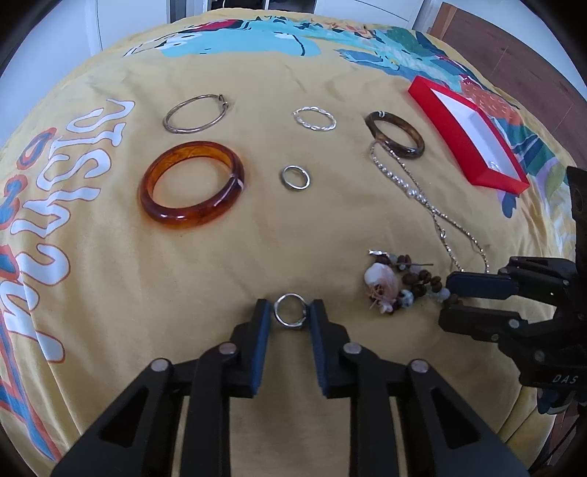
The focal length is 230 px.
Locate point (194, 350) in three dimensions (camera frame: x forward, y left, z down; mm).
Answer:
(94, 46, 50)

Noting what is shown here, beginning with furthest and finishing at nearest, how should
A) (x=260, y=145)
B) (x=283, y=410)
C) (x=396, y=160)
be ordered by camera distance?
(x=396, y=160)
(x=260, y=145)
(x=283, y=410)

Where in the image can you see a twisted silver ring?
(315, 118)

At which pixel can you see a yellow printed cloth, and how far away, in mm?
(110, 279), 98 mm

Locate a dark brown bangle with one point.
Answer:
(396,135)

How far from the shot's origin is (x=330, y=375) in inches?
2.71

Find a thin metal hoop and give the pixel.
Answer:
(196, 114)

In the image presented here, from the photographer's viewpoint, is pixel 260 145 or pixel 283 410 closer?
pixel 283 410

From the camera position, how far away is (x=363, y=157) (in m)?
0.178

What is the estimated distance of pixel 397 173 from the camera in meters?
0.179

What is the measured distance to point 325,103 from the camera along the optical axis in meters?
0.208

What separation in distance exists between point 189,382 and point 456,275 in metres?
0.168

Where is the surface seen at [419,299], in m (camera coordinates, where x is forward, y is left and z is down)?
(0.127, -0.085, 0.034)

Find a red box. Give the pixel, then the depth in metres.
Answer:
[466,136], 0.195 metres

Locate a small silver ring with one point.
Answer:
(290, 310)

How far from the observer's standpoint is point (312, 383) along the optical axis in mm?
96

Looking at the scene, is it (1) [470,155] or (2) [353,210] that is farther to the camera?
(1) [470,155]

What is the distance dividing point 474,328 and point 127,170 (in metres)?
0.259

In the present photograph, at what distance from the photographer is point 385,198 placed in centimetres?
16.1

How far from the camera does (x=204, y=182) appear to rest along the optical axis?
141mm

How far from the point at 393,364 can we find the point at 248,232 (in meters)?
0.102

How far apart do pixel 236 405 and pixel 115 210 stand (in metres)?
0.140

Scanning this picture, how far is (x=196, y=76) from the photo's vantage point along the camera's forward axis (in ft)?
0.693
